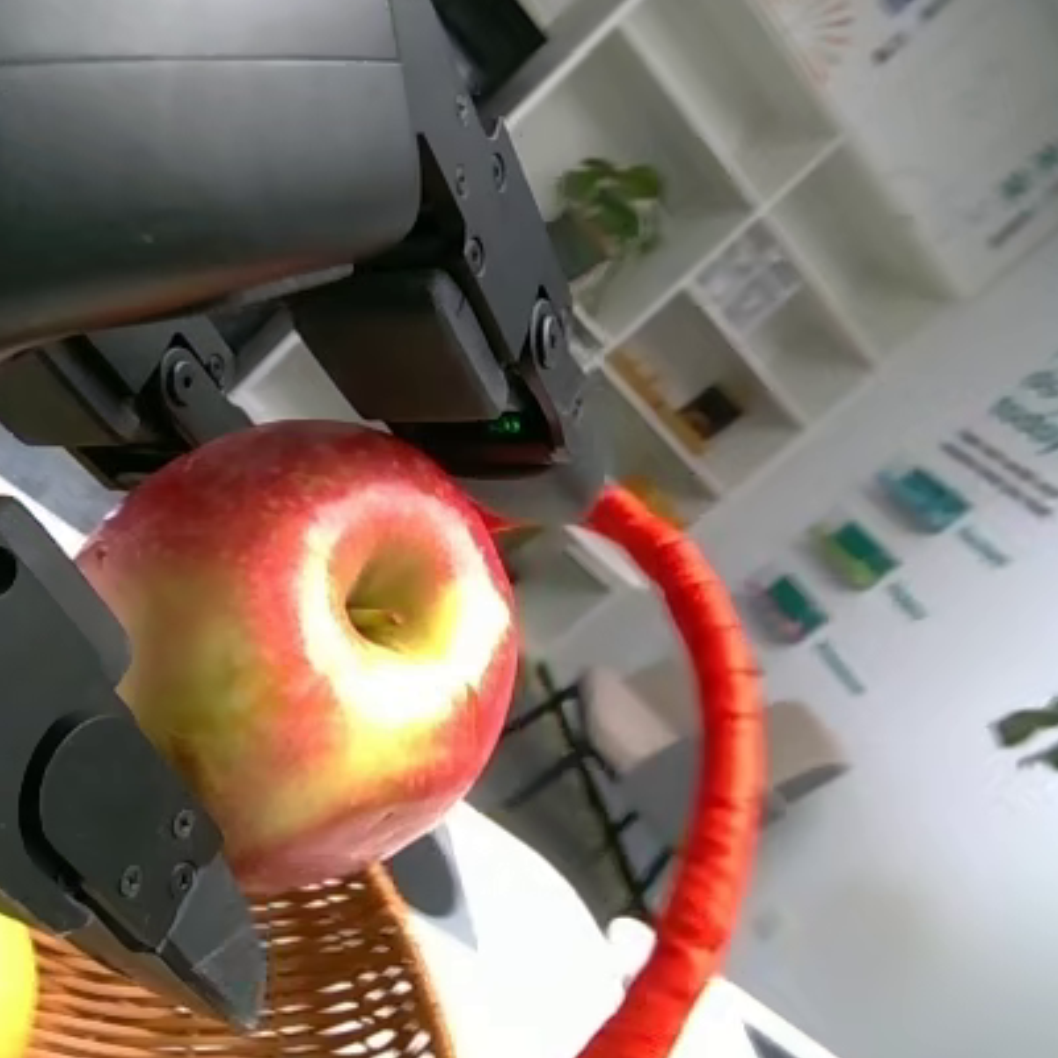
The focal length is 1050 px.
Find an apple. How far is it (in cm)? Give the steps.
Position in the image: (315, 647)
Edge pixels: (205, 449), (436, 821)
Size in the image = sqrt((436 - 205)^2 + (821 - 449)^2) = 438 px
True size ≈ 5.7 cm
Distance = focal length * true size / size in the image = 1050 * 5.7 / 438 = 13.7 cm
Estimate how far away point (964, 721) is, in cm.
280.4
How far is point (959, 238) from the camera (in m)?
3.538
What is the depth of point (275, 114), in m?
0.083
